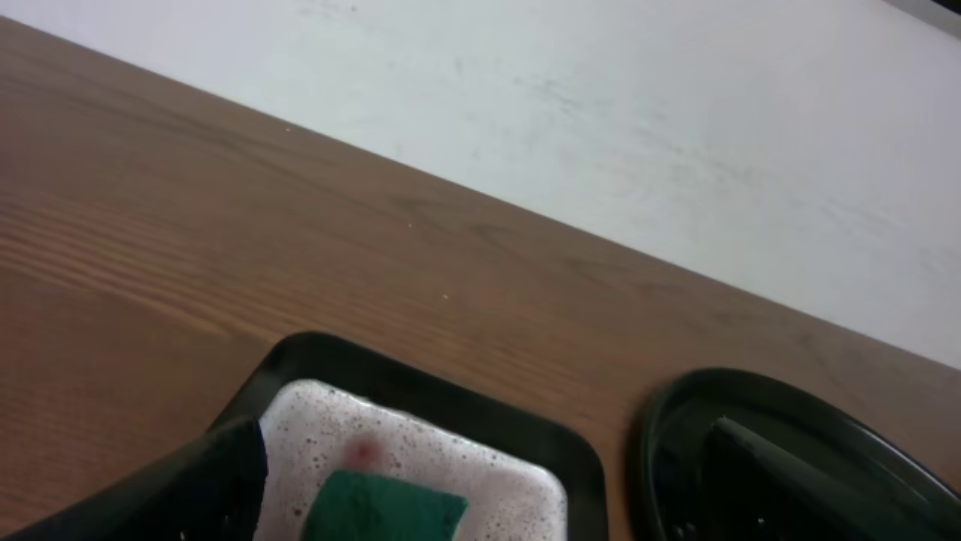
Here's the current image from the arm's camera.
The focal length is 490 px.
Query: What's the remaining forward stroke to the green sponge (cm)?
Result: approx. 7.1cm
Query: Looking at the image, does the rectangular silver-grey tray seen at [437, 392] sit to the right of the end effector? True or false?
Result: false
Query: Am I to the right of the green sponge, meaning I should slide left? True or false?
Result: true
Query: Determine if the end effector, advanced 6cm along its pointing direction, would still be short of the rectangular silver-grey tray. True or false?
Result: true
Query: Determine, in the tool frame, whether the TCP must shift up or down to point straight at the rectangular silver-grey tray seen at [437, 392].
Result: down
